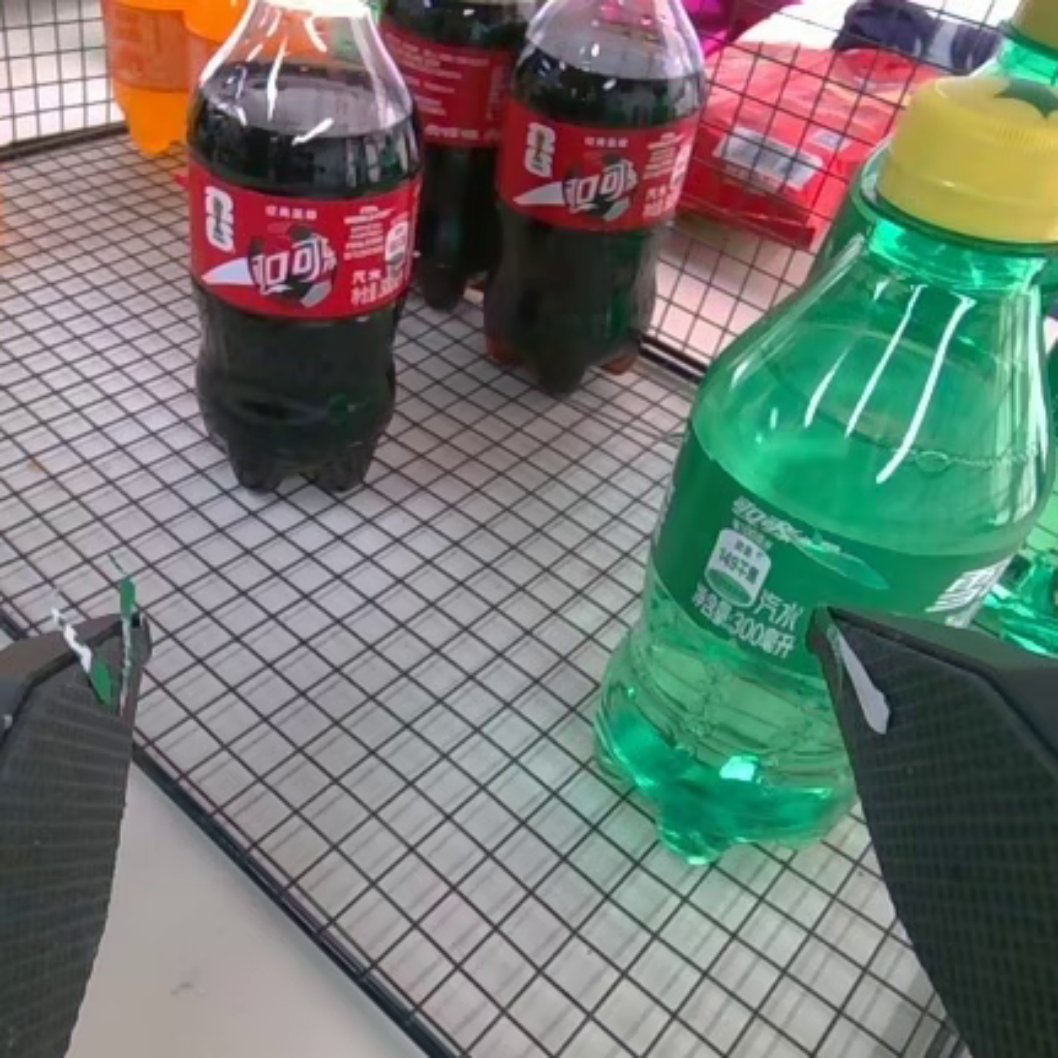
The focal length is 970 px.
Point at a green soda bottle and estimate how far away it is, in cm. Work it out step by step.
Location: (865, 465)
Edge pixels: (713, 364), (1008, 558)
Size in pixels = sqrt((1008 - 713)^2 + (558 - 364)^2) = 353 px
Physical size ≈ 6.0 cm
Distance = focal length * physical size / size in pixels = 970 * 6.0 / 353 = 16.5 cm
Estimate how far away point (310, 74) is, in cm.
23.9
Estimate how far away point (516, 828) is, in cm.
23.3
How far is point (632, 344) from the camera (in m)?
0.365
